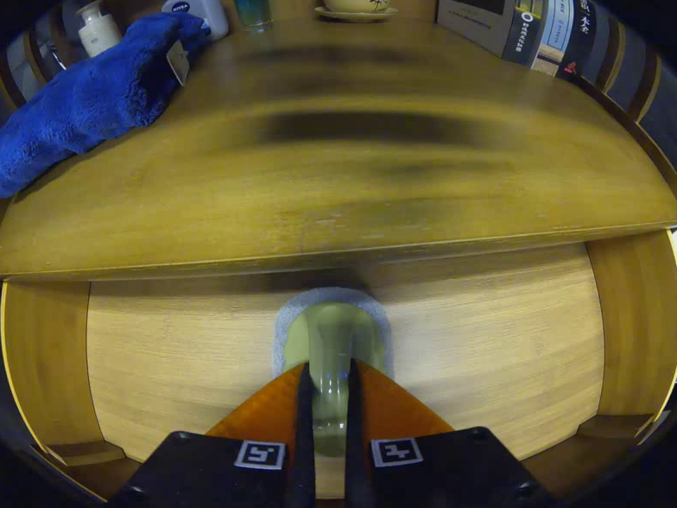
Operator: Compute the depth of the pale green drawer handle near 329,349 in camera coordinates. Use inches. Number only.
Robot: 5.3
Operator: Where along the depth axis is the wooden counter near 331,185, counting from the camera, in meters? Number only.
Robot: 0.091
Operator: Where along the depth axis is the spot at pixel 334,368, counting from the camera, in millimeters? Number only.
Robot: 127
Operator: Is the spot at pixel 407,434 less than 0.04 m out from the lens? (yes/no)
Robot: No.
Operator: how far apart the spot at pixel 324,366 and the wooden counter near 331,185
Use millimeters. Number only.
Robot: 96
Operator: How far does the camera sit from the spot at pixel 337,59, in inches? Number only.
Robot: 5.4
